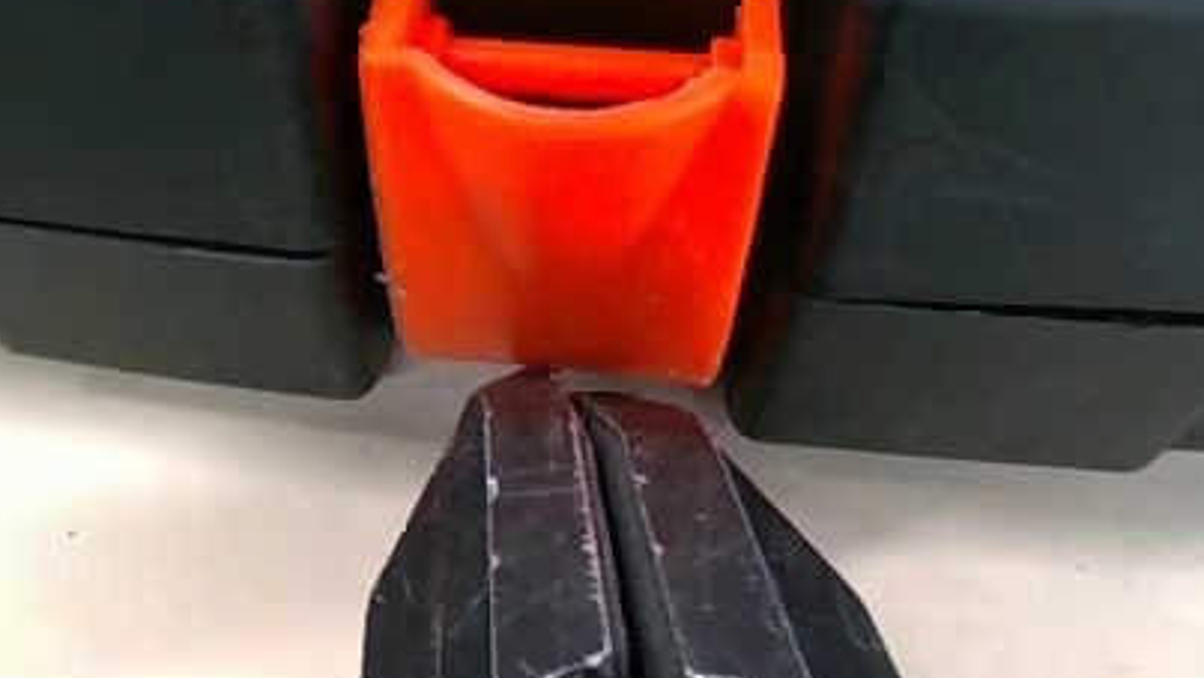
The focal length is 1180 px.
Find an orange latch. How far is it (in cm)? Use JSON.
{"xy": [566, 186], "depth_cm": 7.8}
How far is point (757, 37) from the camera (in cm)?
7.7
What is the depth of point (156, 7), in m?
0.08
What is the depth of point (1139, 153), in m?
0.08
